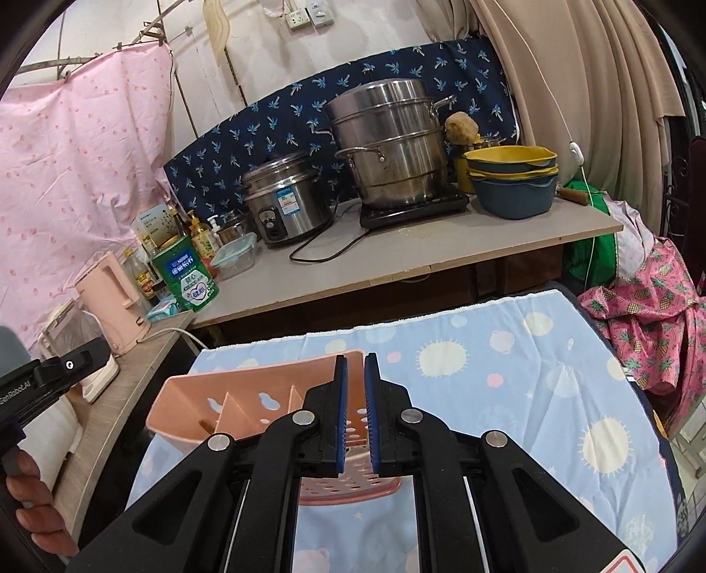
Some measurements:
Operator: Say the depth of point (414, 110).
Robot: 508 mm
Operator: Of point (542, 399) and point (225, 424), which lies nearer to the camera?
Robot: point (225, 424)
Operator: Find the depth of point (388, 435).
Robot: 73 mm
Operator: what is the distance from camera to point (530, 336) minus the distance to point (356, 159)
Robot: -304 mm
